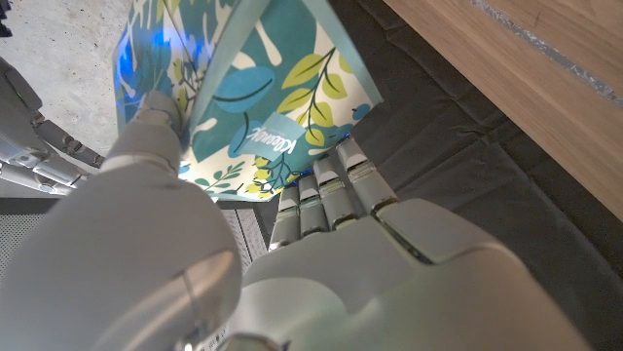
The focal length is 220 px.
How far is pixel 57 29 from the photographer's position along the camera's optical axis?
2.153 feet

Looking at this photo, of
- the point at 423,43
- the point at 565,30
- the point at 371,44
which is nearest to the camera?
the point at 565,30

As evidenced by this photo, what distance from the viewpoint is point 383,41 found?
691mm

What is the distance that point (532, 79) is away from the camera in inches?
13.55

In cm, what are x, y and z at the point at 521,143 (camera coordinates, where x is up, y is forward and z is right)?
(7.5, 48.4, 47.6)

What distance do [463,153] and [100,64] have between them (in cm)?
118.4

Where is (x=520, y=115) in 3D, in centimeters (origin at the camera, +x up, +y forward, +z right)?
(12.2, 44.7, 43.7)

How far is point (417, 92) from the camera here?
0.618 m

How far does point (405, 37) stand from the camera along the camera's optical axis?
2.141ft

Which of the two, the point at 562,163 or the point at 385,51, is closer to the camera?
the point at 562,163

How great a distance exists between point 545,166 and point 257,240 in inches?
66.21

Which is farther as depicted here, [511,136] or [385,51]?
[385,51]

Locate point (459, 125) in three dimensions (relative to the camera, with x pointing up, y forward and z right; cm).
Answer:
(12.9, 55.3, 38.9)

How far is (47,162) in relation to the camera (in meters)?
0.210

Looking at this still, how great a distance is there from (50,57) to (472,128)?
1.260m

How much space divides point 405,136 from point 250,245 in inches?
56.91

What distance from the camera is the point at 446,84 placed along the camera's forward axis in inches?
22.80

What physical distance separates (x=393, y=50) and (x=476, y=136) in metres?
0.337

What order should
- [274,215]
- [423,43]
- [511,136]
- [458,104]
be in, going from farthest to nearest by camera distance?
[274,215]
[423,43]
[458,104]
[511,136]

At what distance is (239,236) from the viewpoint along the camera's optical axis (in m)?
1.725

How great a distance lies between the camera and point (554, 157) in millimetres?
447

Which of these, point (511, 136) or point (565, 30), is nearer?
point (565, 30)

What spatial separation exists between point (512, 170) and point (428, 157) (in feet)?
0.554
